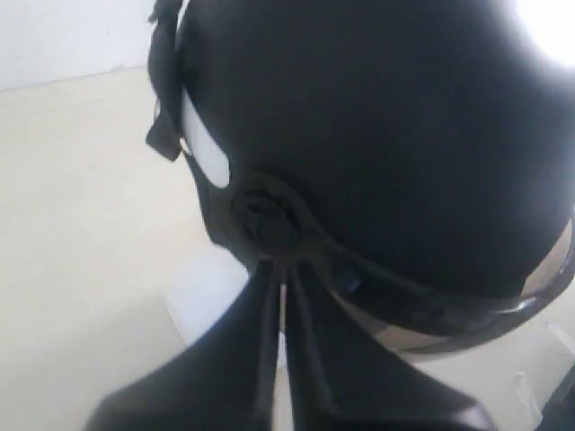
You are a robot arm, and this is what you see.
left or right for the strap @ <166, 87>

left

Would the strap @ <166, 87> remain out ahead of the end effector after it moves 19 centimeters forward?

nope

